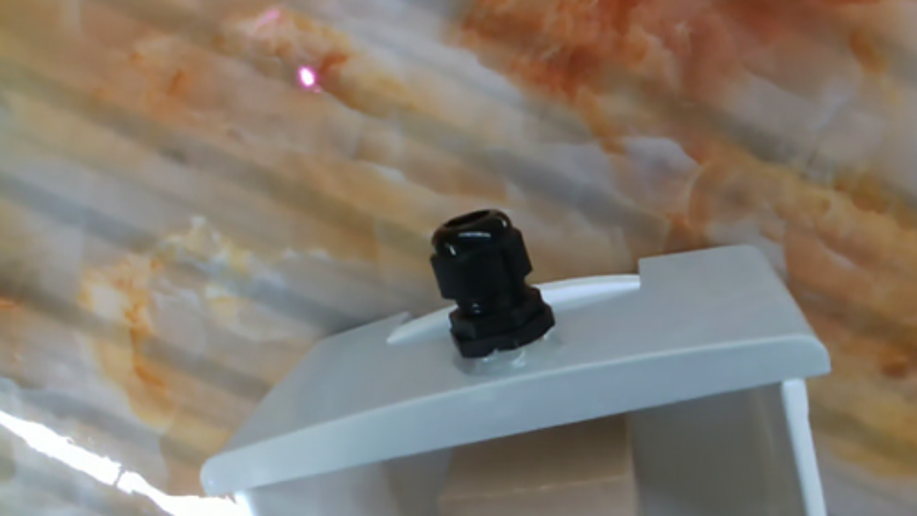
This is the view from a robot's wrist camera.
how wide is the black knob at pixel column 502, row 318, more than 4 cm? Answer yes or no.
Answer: No
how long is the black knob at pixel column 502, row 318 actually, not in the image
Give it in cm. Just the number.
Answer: 3.7
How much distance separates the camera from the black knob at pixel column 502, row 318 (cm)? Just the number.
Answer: 22.0
